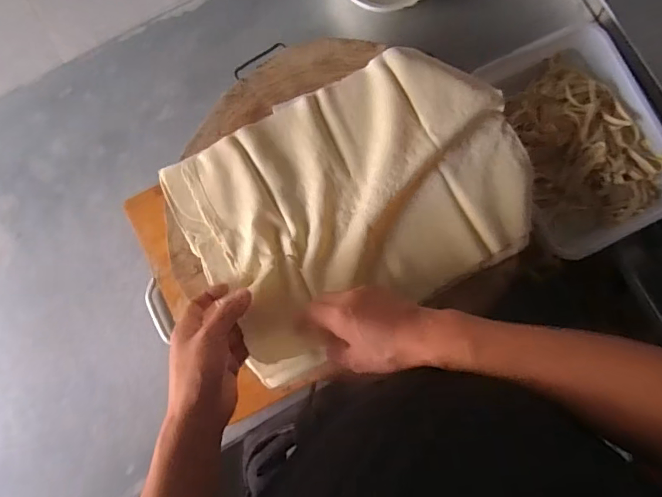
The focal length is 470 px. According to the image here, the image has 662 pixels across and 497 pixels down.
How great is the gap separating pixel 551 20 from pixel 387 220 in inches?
17.10

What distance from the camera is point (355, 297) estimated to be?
486 millimetres

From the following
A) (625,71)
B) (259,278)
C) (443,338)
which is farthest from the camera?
(625,71)

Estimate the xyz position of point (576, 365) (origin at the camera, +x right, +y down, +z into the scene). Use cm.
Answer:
(18.5, 8.6, 36.1)

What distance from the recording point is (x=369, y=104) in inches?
21.96

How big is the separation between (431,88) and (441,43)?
4.94 inches

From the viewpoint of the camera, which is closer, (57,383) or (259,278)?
(259,278)

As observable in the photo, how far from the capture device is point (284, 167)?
55.3 cm

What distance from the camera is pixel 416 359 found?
443 millimetres

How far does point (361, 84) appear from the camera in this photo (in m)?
0.557

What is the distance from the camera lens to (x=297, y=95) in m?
0.558

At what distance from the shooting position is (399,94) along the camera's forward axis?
55.2cm

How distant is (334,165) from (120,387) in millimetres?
409

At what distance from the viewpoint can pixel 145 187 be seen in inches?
26.02

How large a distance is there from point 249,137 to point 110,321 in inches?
12.70

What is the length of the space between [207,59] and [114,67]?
136 millimetres

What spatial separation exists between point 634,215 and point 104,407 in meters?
0.756

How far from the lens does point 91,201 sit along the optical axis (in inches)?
26.04

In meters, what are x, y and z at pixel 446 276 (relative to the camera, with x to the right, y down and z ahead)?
(0.136, 0.032, 0.557)

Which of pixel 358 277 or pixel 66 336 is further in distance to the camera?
pixel 66 336

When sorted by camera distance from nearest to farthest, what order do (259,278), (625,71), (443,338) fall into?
1. (443,338)
2. (259,278)
3. (625,71)

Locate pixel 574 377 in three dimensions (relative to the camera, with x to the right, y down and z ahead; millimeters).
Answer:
(182, 95, 361)
